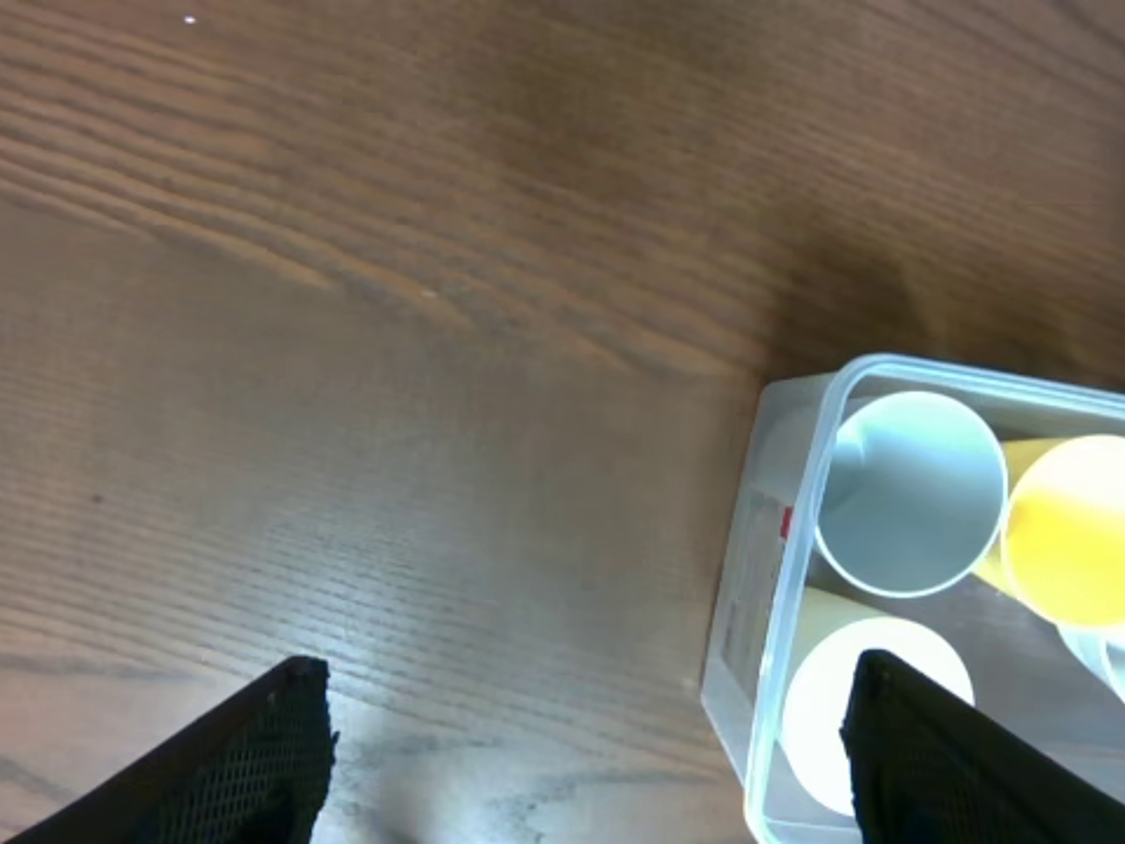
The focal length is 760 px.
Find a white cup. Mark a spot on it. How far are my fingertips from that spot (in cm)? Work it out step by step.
Where the fingertips would meet: pixel (565, 692), depth ≈ 9.5 cm
White cup: pixel (919, 481), depth ≈ 32.2 cm
Ahead = object depth - fingertip depth = 32.2 - 9.5 = 22.7 cm
Right of the fingertips ≈ 14.8 cm
Down from the fingertips ≈ -0.9 cm
Straight-line distance = √(ahead² + right² + down²) = √(22.7² + 14.8² + (-0.9)²) = 27.1 cm
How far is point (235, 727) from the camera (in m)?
0.073
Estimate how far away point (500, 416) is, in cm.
34.6
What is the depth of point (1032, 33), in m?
0.367
